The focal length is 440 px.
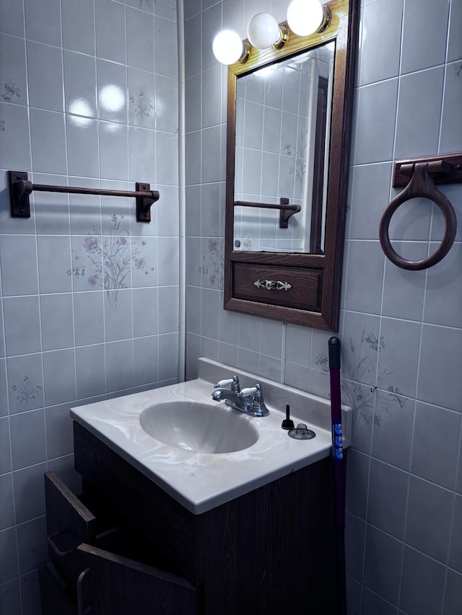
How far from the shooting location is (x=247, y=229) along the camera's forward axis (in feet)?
4.82

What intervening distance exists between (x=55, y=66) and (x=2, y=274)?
67 centimetres

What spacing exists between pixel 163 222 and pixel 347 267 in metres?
0.81

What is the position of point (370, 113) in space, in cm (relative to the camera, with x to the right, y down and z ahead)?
(34, -47, 107)

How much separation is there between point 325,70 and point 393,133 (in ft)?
0.95

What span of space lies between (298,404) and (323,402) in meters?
0.10

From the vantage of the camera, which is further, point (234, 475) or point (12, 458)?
point (12, 458)

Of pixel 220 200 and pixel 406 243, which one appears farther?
pixel 220 200

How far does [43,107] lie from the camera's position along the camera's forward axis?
1.37 metres

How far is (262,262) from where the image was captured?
1.41 metres

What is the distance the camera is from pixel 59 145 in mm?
1412

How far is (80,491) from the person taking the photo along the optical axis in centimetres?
160

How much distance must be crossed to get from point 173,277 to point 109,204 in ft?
1.26

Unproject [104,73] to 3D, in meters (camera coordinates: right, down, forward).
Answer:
(-0.43, -0.79, 1.48)

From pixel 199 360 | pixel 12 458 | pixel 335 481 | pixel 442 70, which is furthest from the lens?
pixel 199 360

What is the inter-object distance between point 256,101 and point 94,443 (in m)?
1.17

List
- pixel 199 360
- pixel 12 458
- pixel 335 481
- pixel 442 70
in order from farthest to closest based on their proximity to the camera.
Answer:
pixel 199 360
pixel 12 458
pixel 335 481
pixel 442 70

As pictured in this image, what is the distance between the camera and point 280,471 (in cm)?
104

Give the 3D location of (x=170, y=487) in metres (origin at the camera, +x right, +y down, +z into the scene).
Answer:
(-0.13, 0.39, 0.97)

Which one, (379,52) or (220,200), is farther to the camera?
(220,200)

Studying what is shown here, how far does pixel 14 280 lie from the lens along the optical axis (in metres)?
1.38

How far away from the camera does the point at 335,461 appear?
1.11 m

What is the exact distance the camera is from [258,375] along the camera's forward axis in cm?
148
